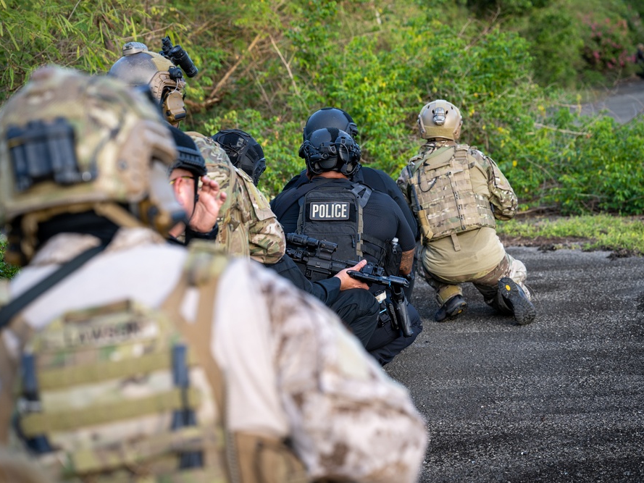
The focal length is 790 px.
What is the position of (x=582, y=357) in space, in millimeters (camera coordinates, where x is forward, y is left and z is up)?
(5208, -1722, -765)

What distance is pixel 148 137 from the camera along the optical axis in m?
1.61

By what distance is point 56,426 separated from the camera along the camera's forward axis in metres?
1.40

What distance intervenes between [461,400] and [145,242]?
11.4 ft

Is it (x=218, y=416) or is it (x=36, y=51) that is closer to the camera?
(x=218, y=416)

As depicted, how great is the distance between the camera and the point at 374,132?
10.4 metres

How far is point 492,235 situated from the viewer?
645cm

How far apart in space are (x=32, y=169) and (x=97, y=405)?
46 cm

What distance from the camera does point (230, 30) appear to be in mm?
12032

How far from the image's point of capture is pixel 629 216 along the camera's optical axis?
10.1 metres

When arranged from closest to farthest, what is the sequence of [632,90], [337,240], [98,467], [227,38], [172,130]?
[98,467], [172,130], [337,240], [227,38], [632,90]

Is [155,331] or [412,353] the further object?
[412,353]

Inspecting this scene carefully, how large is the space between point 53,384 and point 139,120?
0.55 metres

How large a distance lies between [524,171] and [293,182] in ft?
21.2

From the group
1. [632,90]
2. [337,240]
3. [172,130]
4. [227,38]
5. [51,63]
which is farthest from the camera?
[632,90]

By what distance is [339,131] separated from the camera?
510 centimetres

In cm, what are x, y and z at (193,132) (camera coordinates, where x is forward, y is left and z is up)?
(384, 63, 53)

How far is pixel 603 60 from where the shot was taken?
2642 centimetres

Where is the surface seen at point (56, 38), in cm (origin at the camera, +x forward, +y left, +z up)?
(731, 247, 189)

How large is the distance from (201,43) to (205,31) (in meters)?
0.28

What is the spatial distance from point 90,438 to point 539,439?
3.07 meters

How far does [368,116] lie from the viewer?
1058 centimetres

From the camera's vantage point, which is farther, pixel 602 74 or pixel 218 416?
pixel 602 74
